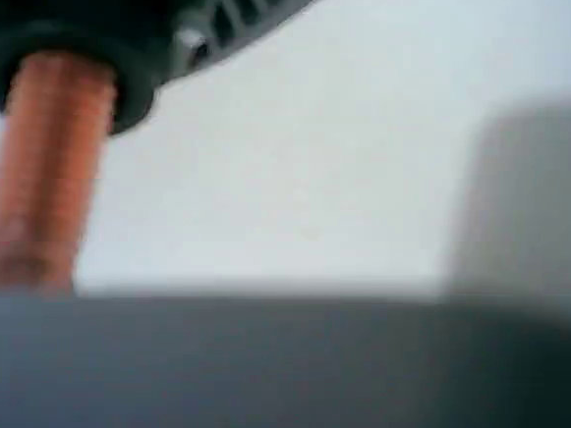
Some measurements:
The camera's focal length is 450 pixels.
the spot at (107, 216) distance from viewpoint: 29.7 cm
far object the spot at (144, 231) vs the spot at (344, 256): the spot at (144, 231)
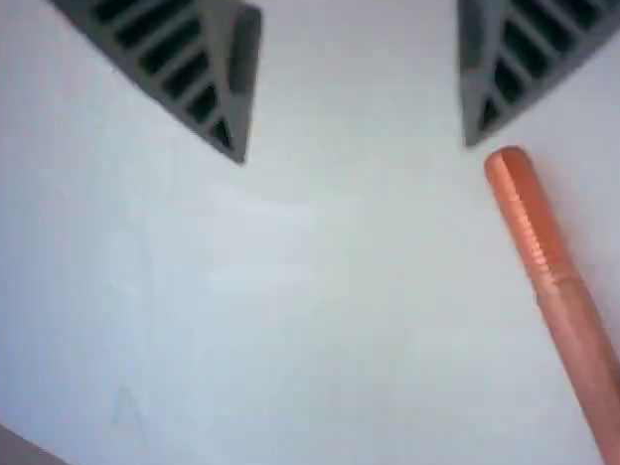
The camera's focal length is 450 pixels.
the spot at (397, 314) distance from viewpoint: 23.2 cm
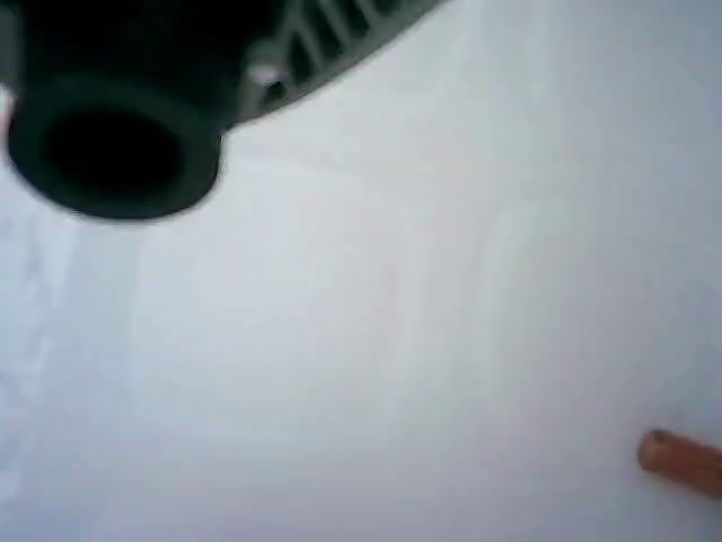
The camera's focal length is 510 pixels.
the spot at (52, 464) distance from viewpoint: 25.2 cm
